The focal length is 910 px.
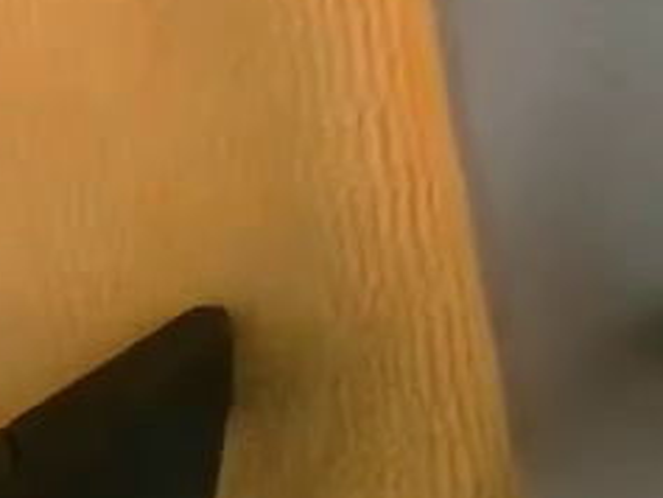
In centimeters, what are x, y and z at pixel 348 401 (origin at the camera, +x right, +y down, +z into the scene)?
(0.2, 1.8, 10.8)

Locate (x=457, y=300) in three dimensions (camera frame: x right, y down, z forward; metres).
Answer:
(0.015, 0.006, 0.106)

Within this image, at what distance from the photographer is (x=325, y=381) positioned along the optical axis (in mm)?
108

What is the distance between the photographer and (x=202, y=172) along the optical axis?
108 mm

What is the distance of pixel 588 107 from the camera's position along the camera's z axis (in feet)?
0.35

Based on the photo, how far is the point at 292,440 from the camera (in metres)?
0.11

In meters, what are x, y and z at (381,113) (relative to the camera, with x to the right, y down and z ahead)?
(0.006, -0.016, 0.105)

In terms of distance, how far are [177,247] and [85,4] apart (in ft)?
0.10

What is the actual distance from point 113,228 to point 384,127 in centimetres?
3.4

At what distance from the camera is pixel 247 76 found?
0.11 metres

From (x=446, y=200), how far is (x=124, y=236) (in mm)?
38

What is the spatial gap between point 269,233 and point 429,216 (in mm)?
19

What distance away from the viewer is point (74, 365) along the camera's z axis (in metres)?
0.11

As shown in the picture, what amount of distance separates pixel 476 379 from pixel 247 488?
0.03m

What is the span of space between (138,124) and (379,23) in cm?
3.1

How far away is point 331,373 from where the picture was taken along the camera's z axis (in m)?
0.11

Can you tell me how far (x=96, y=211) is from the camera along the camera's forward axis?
0.360ft

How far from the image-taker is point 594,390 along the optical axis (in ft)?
0.36
